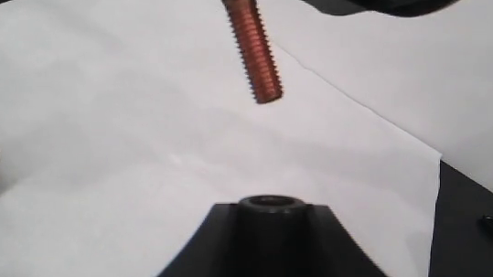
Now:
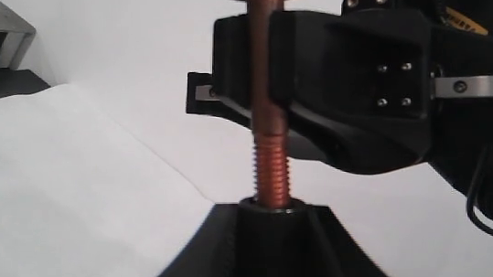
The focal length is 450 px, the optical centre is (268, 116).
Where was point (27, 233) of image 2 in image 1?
[145, 104]
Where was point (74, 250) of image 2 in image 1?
[188, 117]
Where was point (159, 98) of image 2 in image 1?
out of view
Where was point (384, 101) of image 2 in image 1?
moved
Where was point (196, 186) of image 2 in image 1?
[295, 59]
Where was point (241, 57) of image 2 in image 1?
moved
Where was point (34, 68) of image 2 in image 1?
out of view
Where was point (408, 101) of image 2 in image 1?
moved
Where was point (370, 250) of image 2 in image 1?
[487, 109]
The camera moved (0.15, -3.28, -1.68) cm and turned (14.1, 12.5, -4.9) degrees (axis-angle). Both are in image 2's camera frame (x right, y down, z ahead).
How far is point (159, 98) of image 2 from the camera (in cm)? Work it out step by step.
Match in image 1: out of view, so can't triangulate
Depth ≈ 74.5 cm
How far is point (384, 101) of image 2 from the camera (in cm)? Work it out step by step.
Match in image 1: it moved, so can't triangulate
Depth ≈ 14.2 cm
